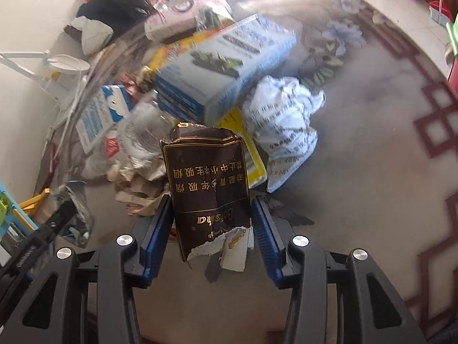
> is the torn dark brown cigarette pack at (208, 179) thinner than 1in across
no
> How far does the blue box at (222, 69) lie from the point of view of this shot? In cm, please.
about 13.8cm
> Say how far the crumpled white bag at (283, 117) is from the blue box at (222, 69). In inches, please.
about 2.1in
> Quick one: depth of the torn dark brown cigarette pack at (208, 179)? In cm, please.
about 10.5cm
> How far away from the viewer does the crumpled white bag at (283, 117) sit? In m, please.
about 0.123m
